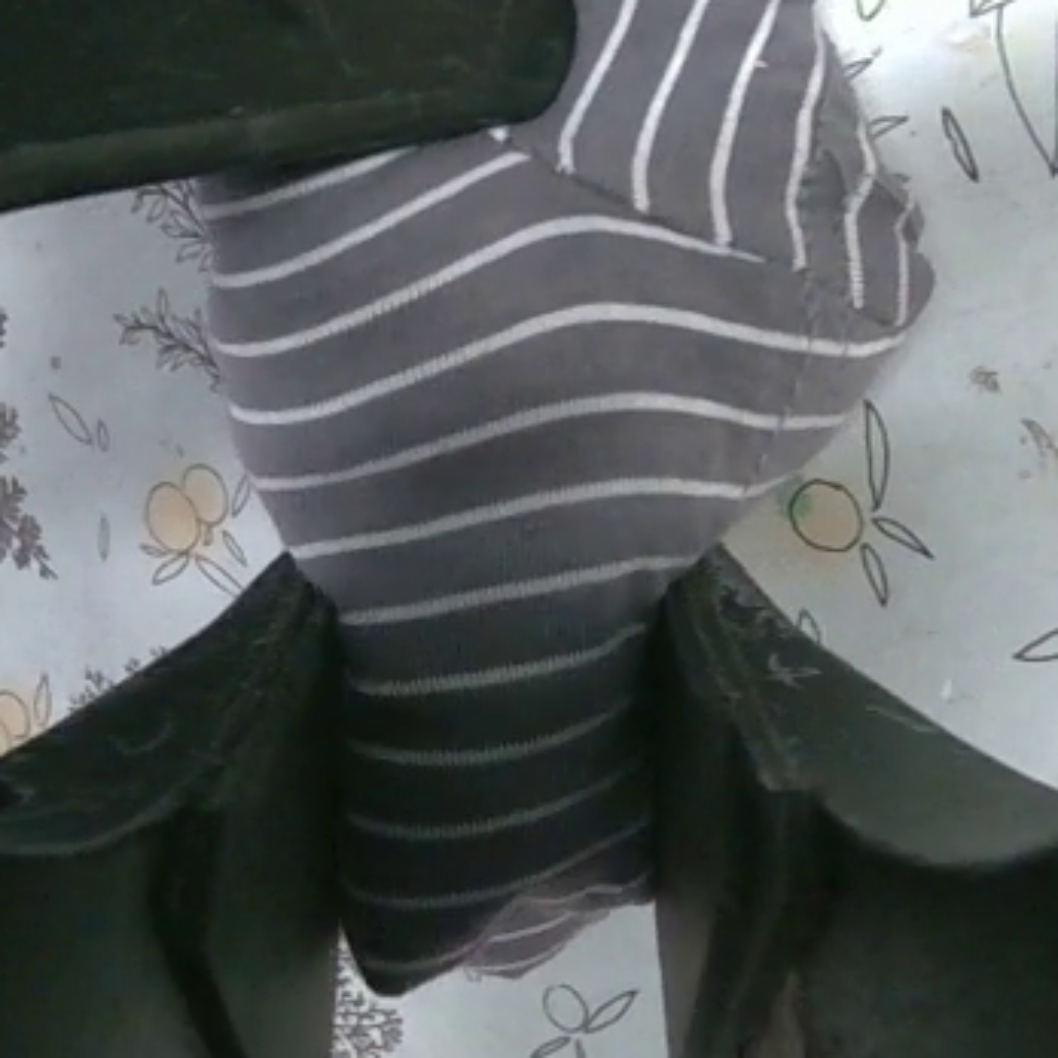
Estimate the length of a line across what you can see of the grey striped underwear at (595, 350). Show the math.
True span ≈ 7.0 cm
Opposite edges: (235, 432), (931, 274)
Span in pixels = √((931 - 235)² + (432 - 274)²) = 714 px
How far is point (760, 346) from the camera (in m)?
0.116
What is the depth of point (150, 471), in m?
0.187
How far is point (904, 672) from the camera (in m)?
0.146
